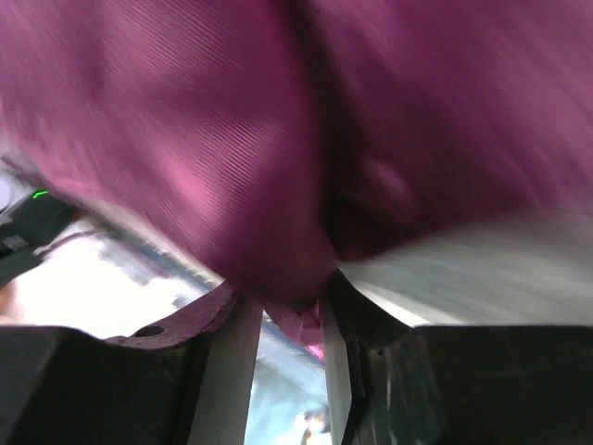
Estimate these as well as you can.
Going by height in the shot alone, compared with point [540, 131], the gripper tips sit lower.
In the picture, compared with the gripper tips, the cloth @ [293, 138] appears higher.
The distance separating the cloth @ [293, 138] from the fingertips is 7.1 centimetres.
